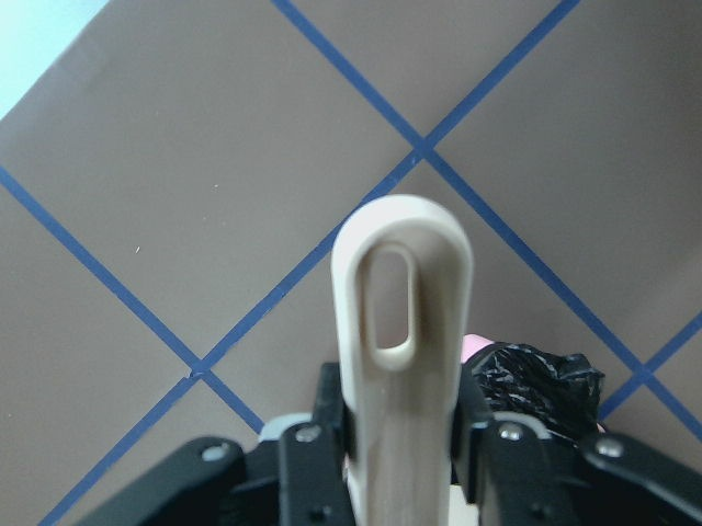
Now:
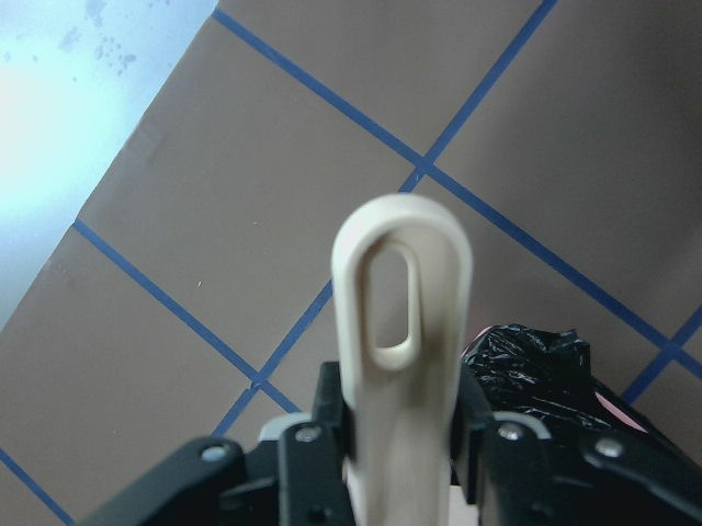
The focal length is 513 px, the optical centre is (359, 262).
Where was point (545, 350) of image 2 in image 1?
[556, 376]
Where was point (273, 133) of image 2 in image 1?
[251, 82]
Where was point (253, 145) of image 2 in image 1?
[225, 92]
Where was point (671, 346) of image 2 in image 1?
[644, 371]
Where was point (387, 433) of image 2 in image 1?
moved
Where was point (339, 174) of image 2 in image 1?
[324, 144]
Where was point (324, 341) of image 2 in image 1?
[284, 332]
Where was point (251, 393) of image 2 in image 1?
[190, 383]
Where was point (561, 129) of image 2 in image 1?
[571, 134]
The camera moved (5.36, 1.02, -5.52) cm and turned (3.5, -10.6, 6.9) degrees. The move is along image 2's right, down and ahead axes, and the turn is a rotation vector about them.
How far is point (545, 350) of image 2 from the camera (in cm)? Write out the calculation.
In image 1: (556, 376)
Lens distortion: small
Corrected for the turn = (556, 376) rotated by (-3.5, 10.6, -6.9) degrees = (695, 389)
Shift in x = 695 - 545 = 150 px
Pixels from centre = 695 - 359 = 336 px
Depth = (focal length × move right - pixels from centre × move ahead) / shift = (513 × 5.36 - 336 × (-5.52)) / 150 = (2749.68 - (-1854.72)) / 150 = 4604.4 / 150 = 30.7 cm
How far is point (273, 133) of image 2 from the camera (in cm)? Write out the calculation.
In image 1: (251, 82)
Lens distortion: small
Corrected for the turn = (251, 82) rotated by (-3.5, 10.6, -6.9) degrees = (330, 128)
Shift in x = 330 - 273 = 57 px
Pixels from centre = 330 - 359 = -29 px
Depth = (focal length × move right - pixels from centre × move ahead) / shift = (513 × 5.36 - (-29) × (-5.52)) / 57 = (2749.68 - 160.08) / 57 = 2589.6 / 57 = 45.4 cm
